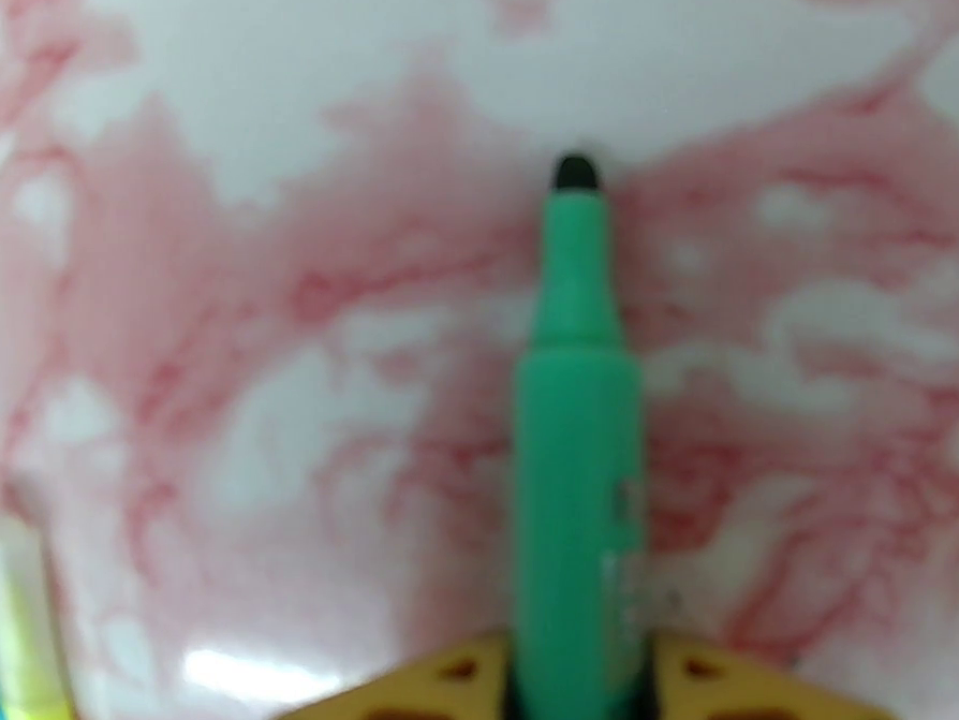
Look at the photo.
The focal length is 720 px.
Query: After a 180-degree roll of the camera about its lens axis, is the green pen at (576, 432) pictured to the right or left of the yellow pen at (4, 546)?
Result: left
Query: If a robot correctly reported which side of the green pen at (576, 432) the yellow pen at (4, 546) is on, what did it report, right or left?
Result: left
